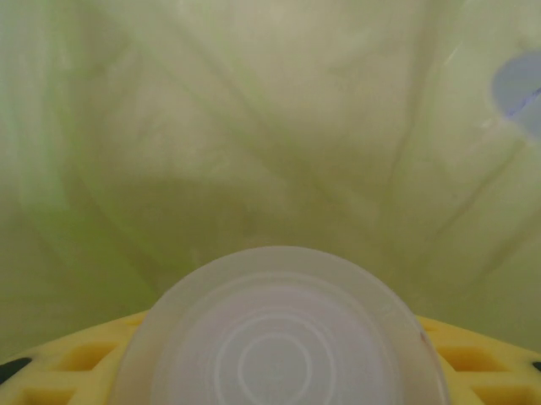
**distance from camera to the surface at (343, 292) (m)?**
0.057 meters

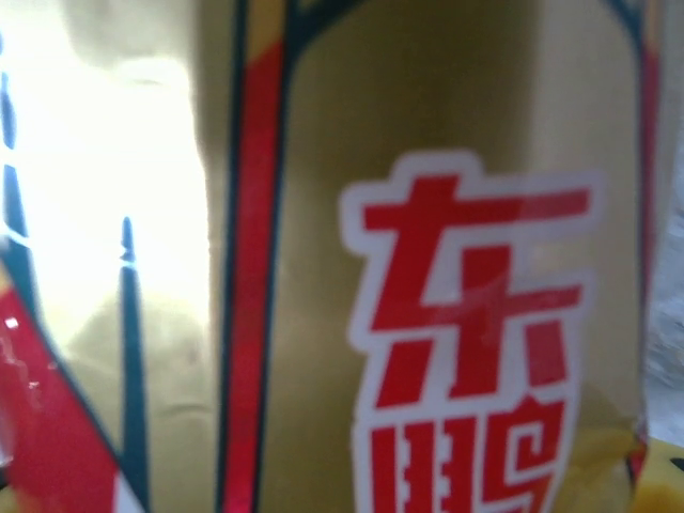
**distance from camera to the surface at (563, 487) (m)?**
0.059 meters

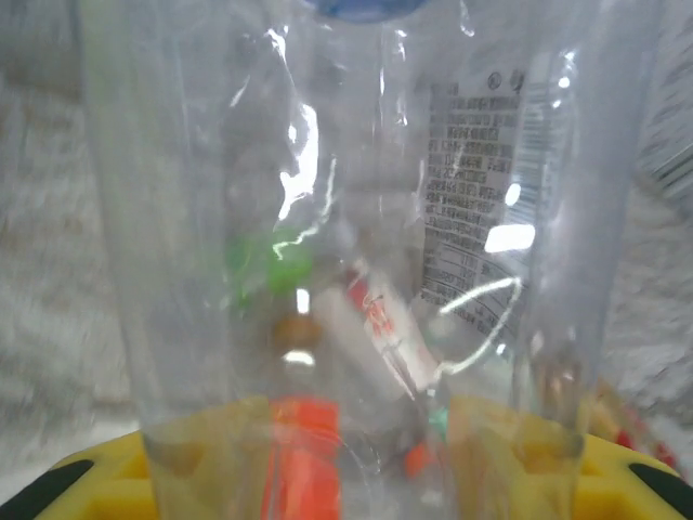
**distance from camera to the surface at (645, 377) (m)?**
0.507 meters

